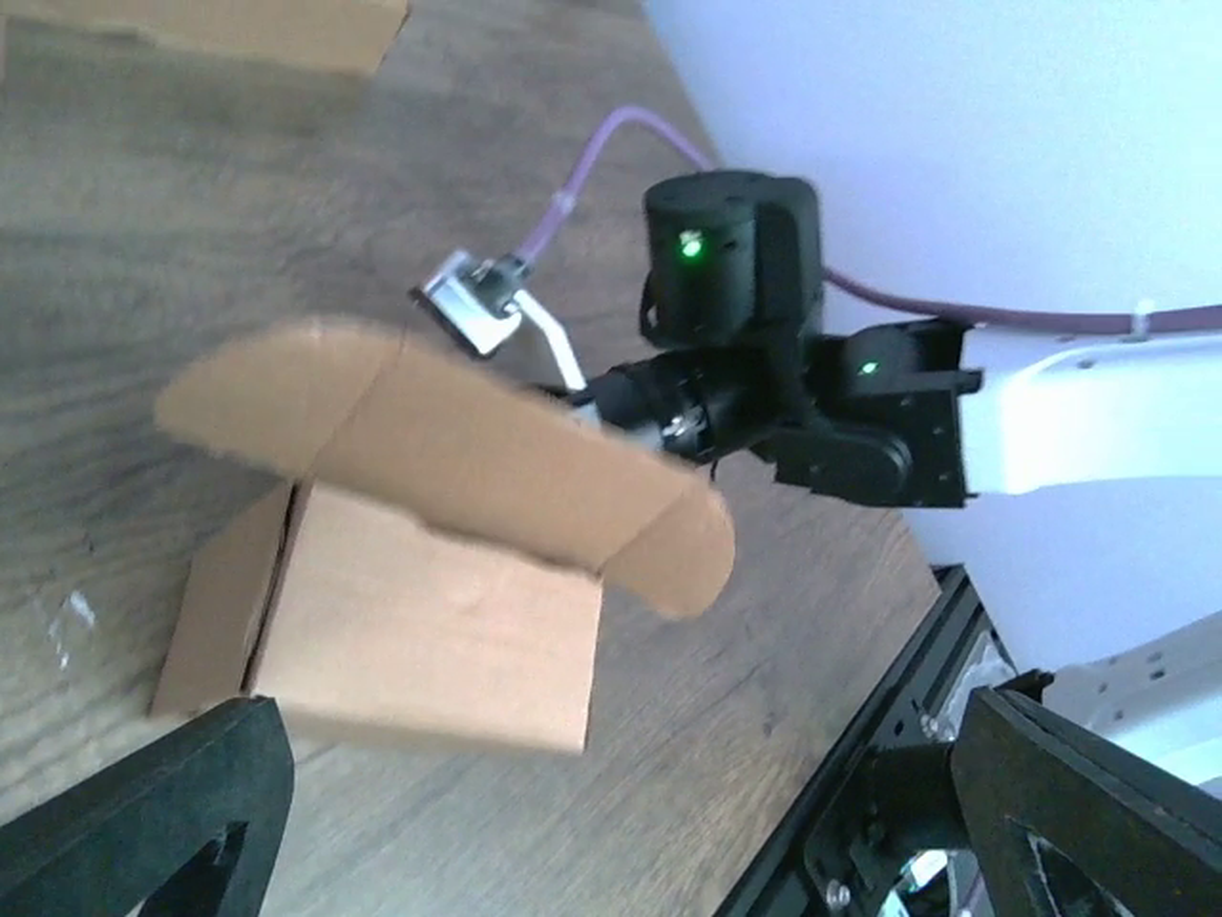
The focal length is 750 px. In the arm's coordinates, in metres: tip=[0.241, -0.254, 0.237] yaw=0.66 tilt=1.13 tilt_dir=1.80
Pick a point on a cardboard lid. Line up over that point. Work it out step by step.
Cardboard lid: pixel (340, 402)
Where the gripper would land: (162, 838)
Offset right in the picture ≈ -0.018 m (measured parallel to the ground, though from here the point appears right of the landing spot)
Offset up in the picture ≈ 0.090 m
Picture right, in the arm's axes = (cos(yaw), sin(yaw)) = (cos(0.66), sin(0.66)) = (0.790, 0.613)
Picture up, in the arm's axes = (-sin(yaw), cos(yaw)) = (-0.613, 0.790)
Move = offset right * picture right + offset up * picture up = -0.018 * (0.790, 0.613) + 0.090 * (-0.613, 0.790) = (-0.069, 0.060) m
New position = tip + move = (0.241, -0.254) + (-0.069, 0.060) = (0.172, -0.194) m
Distance to move = sqrt((-0.069)^2 + 0.060^2) = 0.091 m
Lined up before moving (within 0.02 m)? 0.091 >= 0.02, so no
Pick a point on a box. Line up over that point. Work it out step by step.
Box: pixel (409, 593)
Where the gripper would land: (162, 838)
Offset right in the picture ≈ 0.023 m
Offset up in the picture ≈ 0.058 m
Picture right, in the arm's axes = (cos(yaw), sin(yaw)) = (cos(0.66), sin(0.66)) = (0.790, 0.613)
Picture up, in the arm's axes = (-sin(yaw), cos(yaw)) = (-0.613, 0.790)
Move = offset right * picture right + offset up * picture up = 0.023 * (0.790, 0.613) + 0.058 * (-0.613, 0.790) = (-0.017, 0.060) m
New position = tip + move = (0.241, -0.254) + (-0.017, 0.060) = (0.224, -0.194) m
Distance to move = sqrt((-0.017)^2 + 0.060^2) = 0.062 m
Lined up before moving (within 0.02 m)? 0.062 >= 0.02, so no
